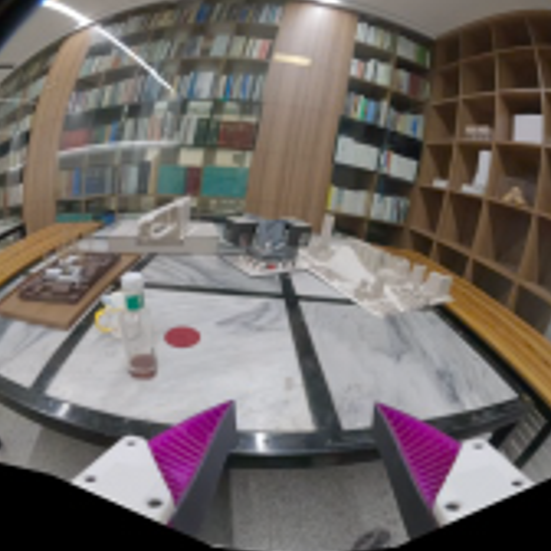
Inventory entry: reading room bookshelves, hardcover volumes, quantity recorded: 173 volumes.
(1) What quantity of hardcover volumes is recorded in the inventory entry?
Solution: The recorded quantity is 173 volumes.
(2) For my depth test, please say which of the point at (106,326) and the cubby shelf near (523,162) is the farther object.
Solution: cubby shelf near (523,162)
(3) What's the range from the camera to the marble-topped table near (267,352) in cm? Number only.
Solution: 64.9
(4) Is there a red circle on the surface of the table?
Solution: Yes, there is.
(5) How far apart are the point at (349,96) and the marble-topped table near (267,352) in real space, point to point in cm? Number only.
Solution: 270.1
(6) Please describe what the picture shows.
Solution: The picture shows a robotic gripper with magenta ridged fingers before a marble-topped table that holds a bottle, a wooden tray and pale architectural-style models, with shelves of books in the background.
